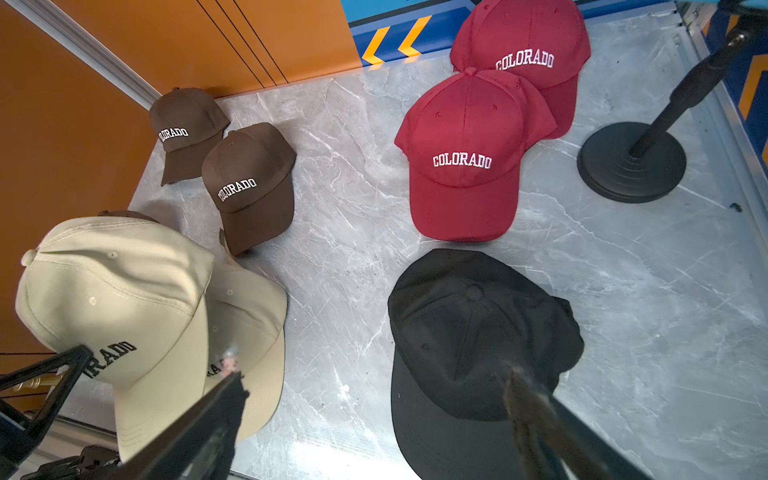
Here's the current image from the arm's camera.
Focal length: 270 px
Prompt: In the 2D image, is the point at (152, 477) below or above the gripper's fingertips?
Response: Below

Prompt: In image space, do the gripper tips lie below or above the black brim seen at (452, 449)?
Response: Above

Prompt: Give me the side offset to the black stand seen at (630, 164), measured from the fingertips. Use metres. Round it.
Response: right by 0.34

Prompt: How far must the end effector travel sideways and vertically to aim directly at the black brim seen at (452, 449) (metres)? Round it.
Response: right by 0.09, then down by 0.25

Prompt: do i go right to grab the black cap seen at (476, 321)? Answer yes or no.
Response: Yes

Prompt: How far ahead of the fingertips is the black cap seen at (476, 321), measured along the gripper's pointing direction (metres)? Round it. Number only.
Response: 0.14

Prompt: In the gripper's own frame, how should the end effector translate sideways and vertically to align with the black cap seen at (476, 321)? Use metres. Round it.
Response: right by 0.10, then down by 0.10

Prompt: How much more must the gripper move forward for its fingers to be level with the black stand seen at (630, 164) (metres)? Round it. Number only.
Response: 0.30

